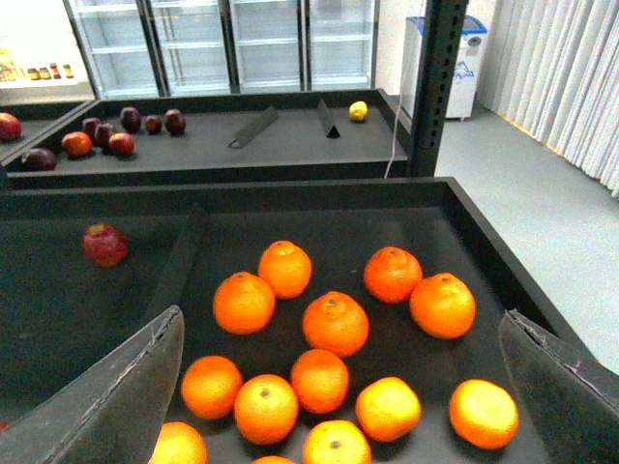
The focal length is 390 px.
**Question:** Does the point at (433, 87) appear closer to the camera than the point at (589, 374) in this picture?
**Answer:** No.

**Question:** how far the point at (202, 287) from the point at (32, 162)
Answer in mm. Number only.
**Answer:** 798

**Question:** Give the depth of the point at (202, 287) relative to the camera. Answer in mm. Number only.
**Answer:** 708

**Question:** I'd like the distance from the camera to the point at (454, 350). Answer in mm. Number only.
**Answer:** 577

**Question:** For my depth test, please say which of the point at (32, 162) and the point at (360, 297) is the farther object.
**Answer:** point at (32, 162)

